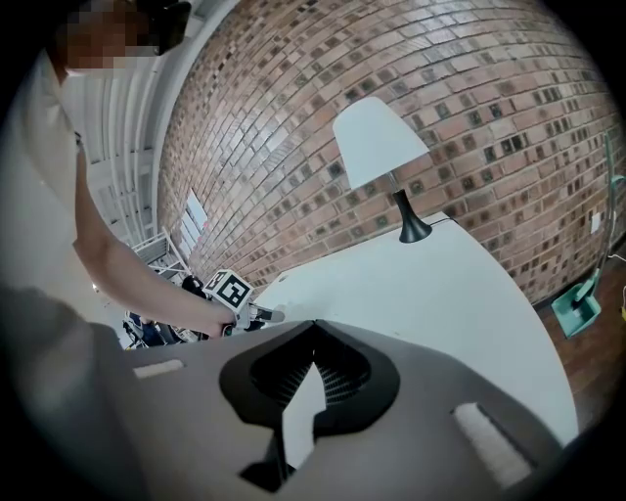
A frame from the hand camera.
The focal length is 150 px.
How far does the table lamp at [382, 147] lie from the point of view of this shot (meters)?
0.242 meters
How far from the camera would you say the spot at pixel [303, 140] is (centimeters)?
47.0 centimeters
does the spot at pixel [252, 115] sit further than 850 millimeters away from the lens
No
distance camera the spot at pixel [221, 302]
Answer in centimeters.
24.8 centimeters
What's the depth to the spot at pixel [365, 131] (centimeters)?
24.7 centimeters
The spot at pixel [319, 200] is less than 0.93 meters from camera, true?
Yes
